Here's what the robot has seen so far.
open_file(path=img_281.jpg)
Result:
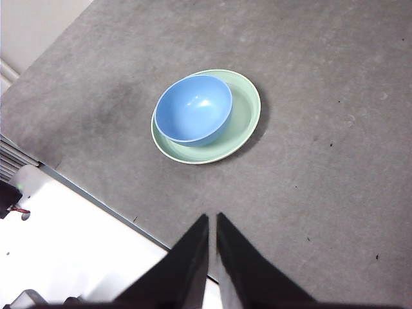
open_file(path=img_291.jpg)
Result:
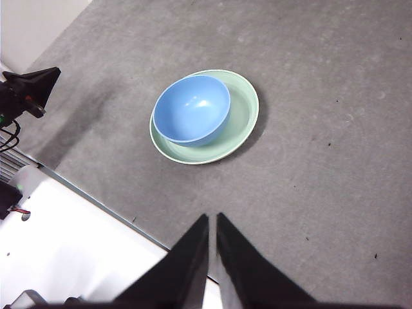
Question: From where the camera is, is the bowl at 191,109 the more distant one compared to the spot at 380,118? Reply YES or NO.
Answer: YES.

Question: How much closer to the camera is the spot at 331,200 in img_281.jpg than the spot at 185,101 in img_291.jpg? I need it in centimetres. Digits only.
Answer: 12.4

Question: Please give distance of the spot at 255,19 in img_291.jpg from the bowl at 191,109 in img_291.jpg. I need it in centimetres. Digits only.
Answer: 25.6

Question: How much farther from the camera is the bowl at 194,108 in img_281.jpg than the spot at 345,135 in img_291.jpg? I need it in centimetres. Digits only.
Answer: 8.6

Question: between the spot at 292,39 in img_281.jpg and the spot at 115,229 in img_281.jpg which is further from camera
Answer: spot at 292,39 in img_281.jpg

